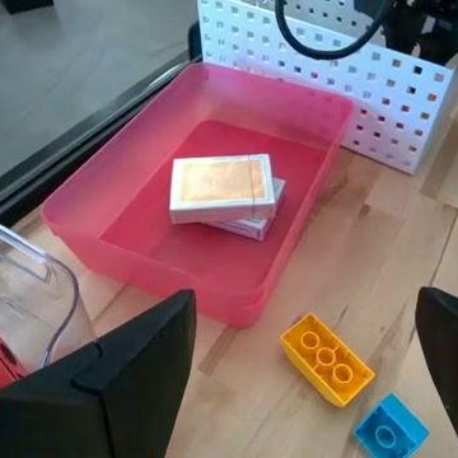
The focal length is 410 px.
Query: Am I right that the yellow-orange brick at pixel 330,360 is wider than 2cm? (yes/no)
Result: Yes
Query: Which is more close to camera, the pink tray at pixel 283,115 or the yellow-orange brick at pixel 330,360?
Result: The yellow-orange brick sits closer.
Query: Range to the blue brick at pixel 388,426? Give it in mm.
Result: Approximately 255mm.
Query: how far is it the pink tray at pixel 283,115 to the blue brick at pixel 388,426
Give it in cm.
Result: Just about 32.9cm.
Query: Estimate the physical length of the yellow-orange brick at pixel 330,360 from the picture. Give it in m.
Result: My estimate is 0.065m.
